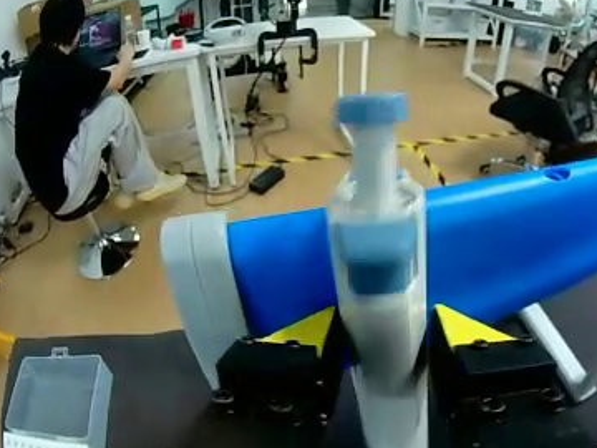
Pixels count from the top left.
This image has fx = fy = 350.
the surface at <486, 50> camera depth (m) ... 3.55
farther one between the surface at <252, 126> and the surface at <211, 191> ... surface at <252, 126>
the surface at <252, 126> ↔ the surface at <486, 50> distance (m) ... 3.25
spatial distance the surface at <468, 370> to the surface at <193, 153> (m) ... 2.25
distance from the surface at <223, 171> to the surface at <554, 110> (m) ... 1.74
closer: the surface at <193, 153> or the surface at <468, 370> ... surface at <468, 370>
